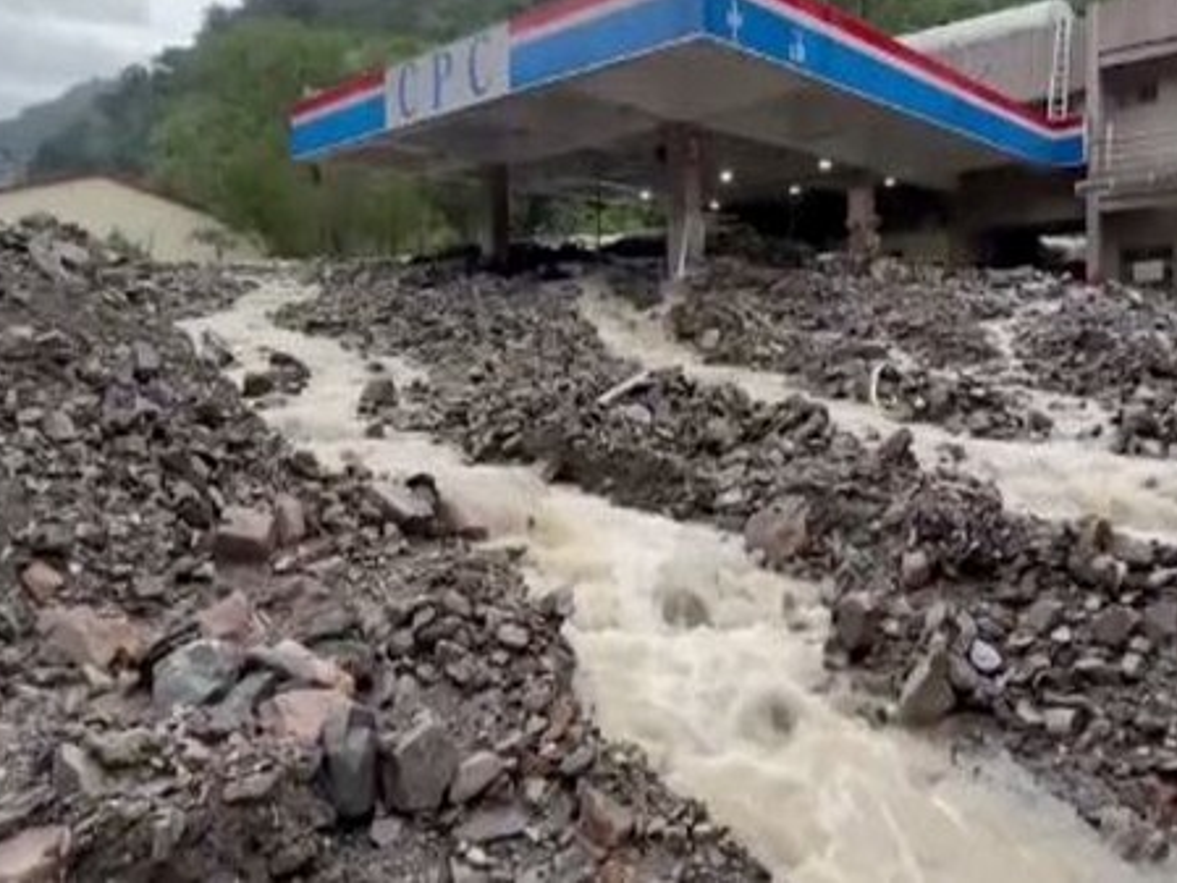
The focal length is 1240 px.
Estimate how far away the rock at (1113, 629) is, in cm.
555.5
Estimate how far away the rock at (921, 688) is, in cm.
518.4
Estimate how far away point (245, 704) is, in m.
4.492
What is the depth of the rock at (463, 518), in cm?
685.9
